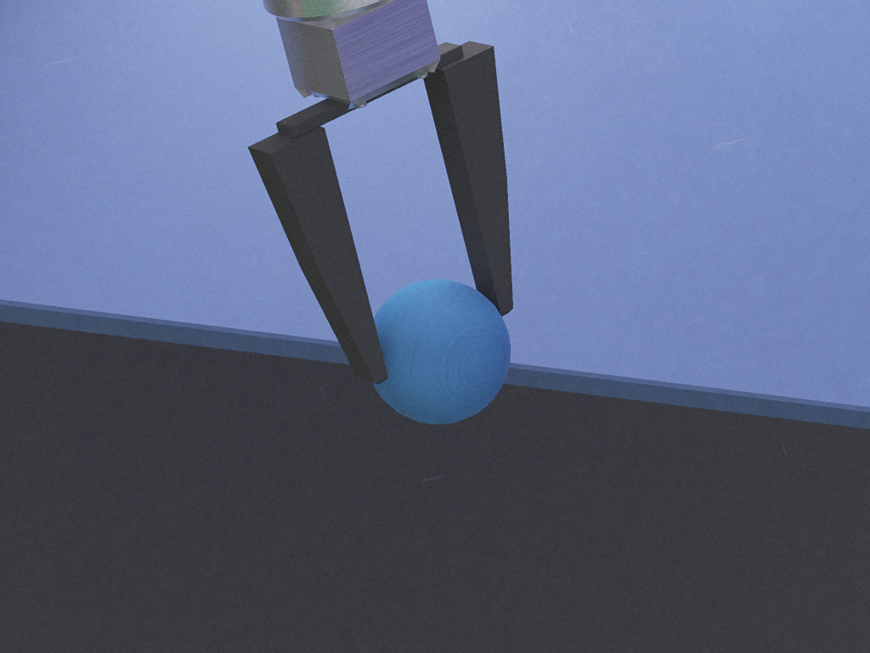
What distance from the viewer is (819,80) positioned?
1435 mm

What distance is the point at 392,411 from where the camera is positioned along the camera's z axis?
206.5cm

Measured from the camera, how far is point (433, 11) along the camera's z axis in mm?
1445

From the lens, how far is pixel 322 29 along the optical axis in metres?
1.13

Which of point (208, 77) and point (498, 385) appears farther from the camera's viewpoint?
point (208, 77)

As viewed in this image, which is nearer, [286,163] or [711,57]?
[286,163]

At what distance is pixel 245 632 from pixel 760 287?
72.9 cm

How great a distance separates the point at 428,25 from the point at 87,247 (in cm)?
31.2

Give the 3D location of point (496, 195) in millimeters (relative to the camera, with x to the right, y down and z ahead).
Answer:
(28, -59, 1214)

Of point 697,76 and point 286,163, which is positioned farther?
point 697,76

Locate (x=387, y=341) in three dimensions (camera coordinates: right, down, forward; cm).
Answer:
(-2.1, 0.7, 120.0)

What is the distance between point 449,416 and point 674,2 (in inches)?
13.67

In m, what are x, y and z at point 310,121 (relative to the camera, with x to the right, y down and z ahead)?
(-0.054, -0.088, 1.147)

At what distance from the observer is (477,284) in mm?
1237

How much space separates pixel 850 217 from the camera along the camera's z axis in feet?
4.62

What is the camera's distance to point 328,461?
205.0 centimetres

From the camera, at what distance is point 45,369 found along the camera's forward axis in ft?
6.80

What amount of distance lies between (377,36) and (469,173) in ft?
0.30

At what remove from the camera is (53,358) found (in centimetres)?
207.6

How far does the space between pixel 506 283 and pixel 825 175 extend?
0.26 metres

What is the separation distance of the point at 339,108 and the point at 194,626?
3.008 feet
